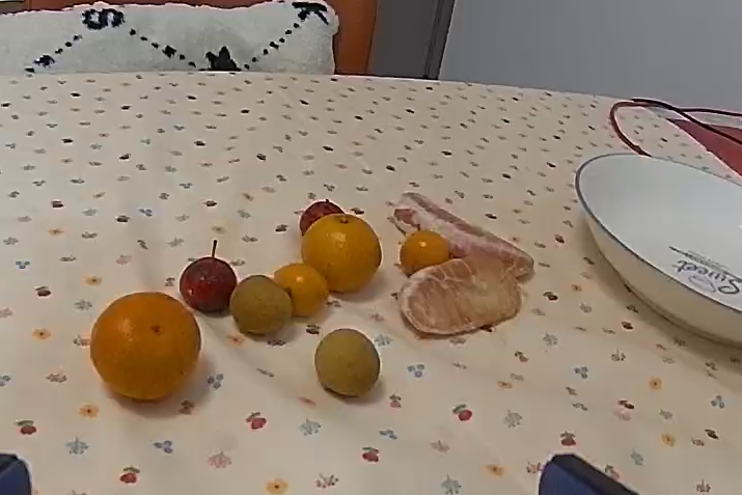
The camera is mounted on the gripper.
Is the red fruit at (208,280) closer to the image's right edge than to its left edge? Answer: no
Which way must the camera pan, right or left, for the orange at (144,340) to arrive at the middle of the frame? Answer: left
